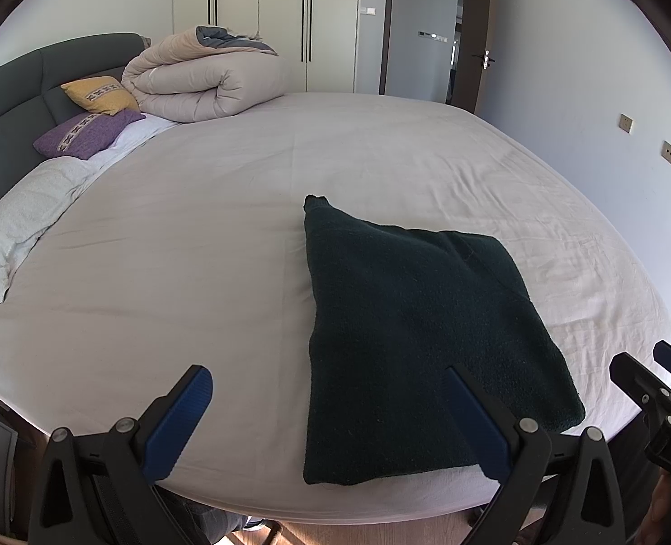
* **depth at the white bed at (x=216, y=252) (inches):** 12.8
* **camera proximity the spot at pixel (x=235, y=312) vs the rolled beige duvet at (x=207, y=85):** spot at pixel (x=235, y=312)
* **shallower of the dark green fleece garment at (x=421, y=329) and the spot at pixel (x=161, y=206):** dark green fleece garment at (x=421, y=329)
